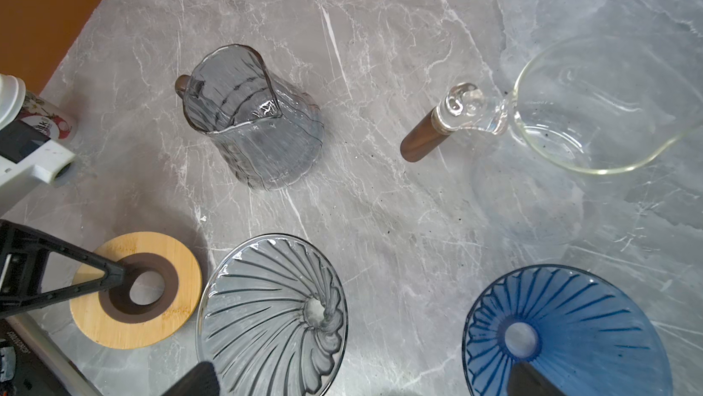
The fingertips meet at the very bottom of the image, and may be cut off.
Q1. Check whether the blue dripper located at (565, 350) sits less than 24cm away from the jaw tips. True or false?
A1. true

